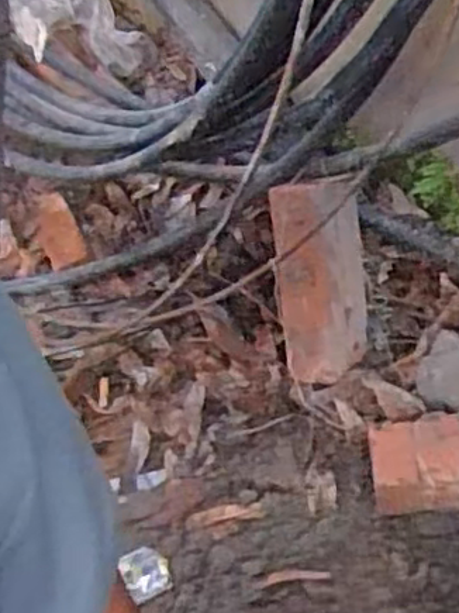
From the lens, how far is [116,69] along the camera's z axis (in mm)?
1250

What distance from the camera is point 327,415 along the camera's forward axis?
0.885 meters

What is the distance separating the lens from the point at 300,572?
809 mm

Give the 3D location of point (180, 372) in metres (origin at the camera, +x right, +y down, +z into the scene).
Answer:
(-0.054, 0.072, 0.955)

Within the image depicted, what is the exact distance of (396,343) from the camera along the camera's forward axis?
3.126 feet

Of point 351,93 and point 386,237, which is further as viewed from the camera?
point 386,237

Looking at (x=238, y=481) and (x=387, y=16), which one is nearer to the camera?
(x=387, y=16)

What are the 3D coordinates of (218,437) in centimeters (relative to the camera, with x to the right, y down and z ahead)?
(-1.0, 13.2, 88.4)

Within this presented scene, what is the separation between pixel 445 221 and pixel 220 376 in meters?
0.335

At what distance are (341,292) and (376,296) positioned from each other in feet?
0.383

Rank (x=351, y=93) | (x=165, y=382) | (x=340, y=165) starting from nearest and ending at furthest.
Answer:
1. (x=351, y=93)
2. (x=340, y=165)
3. (x=165, y=382)

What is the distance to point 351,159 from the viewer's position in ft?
2.720

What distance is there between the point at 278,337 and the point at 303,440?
0.131 metres

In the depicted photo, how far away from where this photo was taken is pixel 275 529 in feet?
2.725

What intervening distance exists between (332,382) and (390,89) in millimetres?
320

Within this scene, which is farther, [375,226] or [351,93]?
[375,226]

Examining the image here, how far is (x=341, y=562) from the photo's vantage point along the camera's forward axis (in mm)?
817

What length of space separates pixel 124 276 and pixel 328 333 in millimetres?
284

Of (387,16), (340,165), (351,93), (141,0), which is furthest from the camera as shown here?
(141,0)

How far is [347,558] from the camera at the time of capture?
2.690ft

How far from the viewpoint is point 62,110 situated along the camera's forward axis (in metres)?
1.062

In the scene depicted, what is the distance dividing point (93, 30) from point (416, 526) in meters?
0.837

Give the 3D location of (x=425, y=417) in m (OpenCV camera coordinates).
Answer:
(0.194, 0.108, 0.842)
